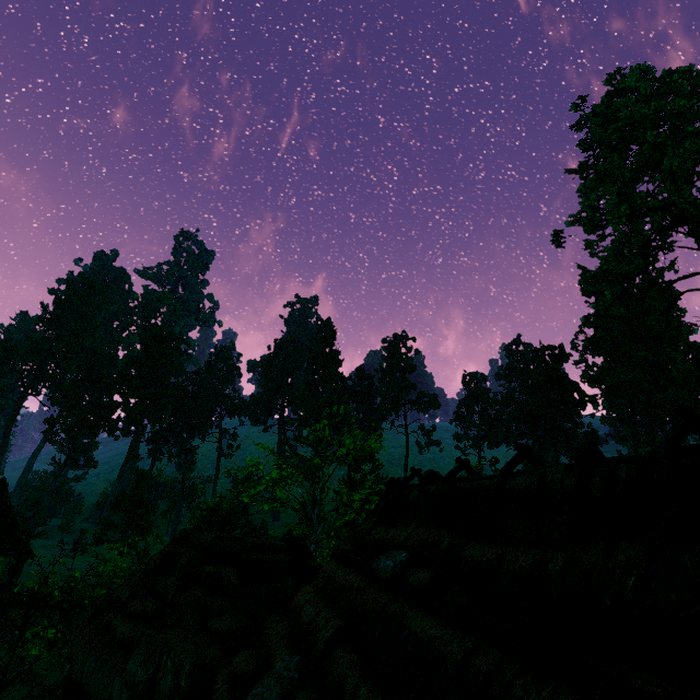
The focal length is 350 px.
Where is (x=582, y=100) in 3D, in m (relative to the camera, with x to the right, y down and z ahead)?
(27.29, -29.34, 41.09)

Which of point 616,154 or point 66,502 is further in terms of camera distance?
point 66,502

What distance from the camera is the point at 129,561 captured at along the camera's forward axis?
38594 mm

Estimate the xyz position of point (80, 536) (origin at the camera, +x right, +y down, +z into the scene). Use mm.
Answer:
(-27154, 18782, 35250)

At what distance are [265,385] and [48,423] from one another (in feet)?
92.0

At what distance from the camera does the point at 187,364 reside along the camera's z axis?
2889 inches

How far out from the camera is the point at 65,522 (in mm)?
44031

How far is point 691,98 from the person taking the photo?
2952 cm

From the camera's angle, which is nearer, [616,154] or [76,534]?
[616,154]

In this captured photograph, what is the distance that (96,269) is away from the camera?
238 ft

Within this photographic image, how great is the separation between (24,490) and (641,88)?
337 ft

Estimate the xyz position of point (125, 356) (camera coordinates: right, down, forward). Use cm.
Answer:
(-4515, 121, 7031)

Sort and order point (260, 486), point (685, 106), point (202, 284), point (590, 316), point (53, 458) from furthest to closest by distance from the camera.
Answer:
point (202, 284) > point (53, 458) > point (590, 316) > point (685, 106) > point (260, 486)

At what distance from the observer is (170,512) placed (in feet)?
170

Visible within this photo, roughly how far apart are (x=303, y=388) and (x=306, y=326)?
18492 millimetres

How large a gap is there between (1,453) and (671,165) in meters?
75.3

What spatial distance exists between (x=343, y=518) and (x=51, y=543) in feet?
143

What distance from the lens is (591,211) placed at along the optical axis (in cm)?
3931

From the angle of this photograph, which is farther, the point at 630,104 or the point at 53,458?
the point at 53,458

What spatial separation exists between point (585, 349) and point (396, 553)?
158ft

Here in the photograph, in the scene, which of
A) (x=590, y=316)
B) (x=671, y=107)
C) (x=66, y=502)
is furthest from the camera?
(x=66, y=502)

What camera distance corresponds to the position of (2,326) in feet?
226

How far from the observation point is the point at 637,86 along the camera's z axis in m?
35.4
